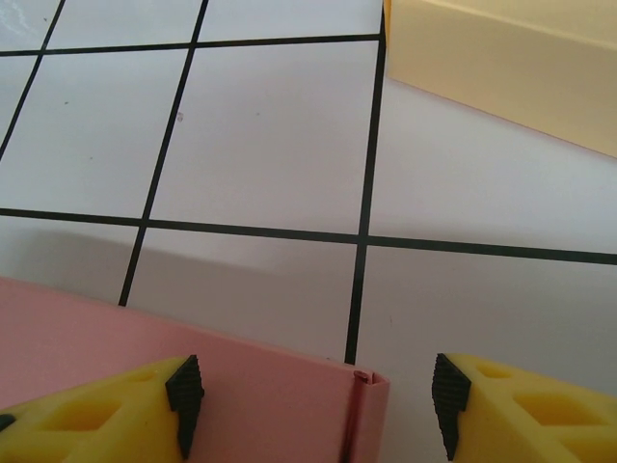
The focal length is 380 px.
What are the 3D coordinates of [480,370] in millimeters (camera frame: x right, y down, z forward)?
(36, 28, 78)

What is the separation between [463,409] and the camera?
0.076 meters

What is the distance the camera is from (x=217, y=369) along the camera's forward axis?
0.325 ft

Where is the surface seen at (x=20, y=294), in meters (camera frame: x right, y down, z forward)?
(-0.101, 0.021, 0.133)

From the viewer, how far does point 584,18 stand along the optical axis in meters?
0.114

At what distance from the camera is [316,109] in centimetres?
17.4

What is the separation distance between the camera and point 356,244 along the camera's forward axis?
5.95 inches

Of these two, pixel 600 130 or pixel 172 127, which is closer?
pixel 600 130

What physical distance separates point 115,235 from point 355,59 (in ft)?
0.455

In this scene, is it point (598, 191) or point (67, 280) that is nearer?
point (598, 191)

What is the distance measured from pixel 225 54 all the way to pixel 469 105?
122 millimetres

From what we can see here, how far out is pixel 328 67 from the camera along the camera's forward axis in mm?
179

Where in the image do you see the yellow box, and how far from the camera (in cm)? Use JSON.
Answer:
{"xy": [511, 68], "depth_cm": 13.1}

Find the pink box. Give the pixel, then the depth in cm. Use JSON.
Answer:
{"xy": [241, 395], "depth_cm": 9.4}

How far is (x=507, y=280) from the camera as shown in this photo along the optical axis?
0.136 m

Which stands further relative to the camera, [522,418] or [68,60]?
[68,60]

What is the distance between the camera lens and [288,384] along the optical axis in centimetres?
9.0

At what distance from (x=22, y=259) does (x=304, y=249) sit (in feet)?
0.454

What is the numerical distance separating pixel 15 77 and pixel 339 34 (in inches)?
7.52
